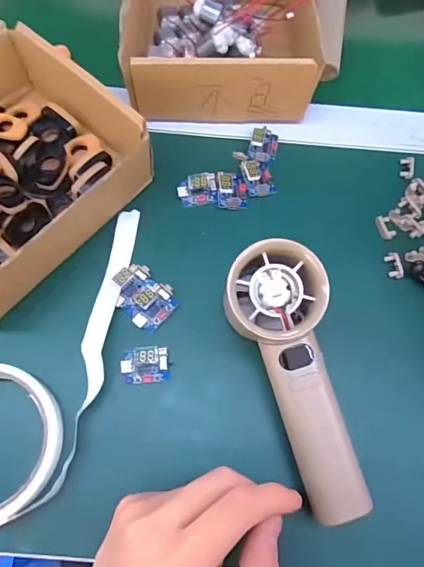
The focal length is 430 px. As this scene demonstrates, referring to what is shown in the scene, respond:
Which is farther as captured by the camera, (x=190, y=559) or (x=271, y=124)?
(x=271, y=124)

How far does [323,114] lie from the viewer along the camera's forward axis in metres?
0.37

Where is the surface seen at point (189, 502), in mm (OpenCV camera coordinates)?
(-11, 106, 209)

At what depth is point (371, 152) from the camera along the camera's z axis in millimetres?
351

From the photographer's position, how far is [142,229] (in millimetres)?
321

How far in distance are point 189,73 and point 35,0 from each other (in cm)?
108.7

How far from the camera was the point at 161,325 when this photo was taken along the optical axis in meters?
0.29

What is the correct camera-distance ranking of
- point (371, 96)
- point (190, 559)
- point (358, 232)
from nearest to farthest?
point (190, 559)
point (358, 232)
point (371, 96)

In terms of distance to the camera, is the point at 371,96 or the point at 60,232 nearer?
the point at 60,232

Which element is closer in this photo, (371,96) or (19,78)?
(19,78)

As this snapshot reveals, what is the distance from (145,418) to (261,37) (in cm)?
34.7

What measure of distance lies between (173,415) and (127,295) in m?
0.09

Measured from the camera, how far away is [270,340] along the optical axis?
0.25 m

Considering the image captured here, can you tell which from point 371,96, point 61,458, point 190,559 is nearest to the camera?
point 190,559

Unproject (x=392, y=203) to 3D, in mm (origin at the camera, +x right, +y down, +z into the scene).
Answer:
(139, -61, 331)

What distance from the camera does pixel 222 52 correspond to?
34.4cm

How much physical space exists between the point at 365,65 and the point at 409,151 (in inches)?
7.19

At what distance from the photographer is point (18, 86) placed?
352 millimetres

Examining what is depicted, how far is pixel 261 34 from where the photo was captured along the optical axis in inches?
15.55

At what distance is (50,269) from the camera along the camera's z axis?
29.8cm

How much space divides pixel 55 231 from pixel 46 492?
0.15 meters

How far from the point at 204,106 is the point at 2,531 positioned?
314mm

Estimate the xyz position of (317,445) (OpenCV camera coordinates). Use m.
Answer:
(0.060, 0.092, 0.245)
